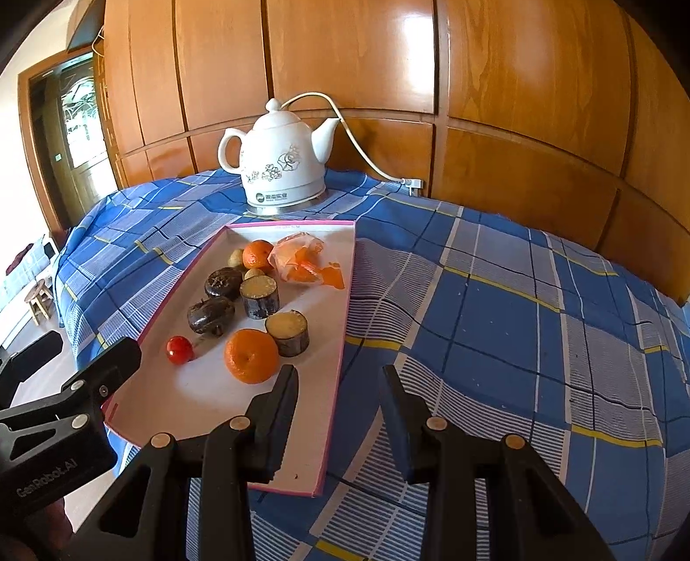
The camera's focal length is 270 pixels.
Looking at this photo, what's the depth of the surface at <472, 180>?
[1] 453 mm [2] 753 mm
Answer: 1
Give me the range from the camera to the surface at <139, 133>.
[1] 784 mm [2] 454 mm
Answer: 1
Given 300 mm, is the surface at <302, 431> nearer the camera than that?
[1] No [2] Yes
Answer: 2
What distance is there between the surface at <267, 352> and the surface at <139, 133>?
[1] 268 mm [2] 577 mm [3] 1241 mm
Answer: 3
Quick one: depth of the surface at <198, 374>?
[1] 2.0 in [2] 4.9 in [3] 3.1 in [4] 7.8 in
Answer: 4
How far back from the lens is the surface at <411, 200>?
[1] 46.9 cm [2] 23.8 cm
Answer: 1
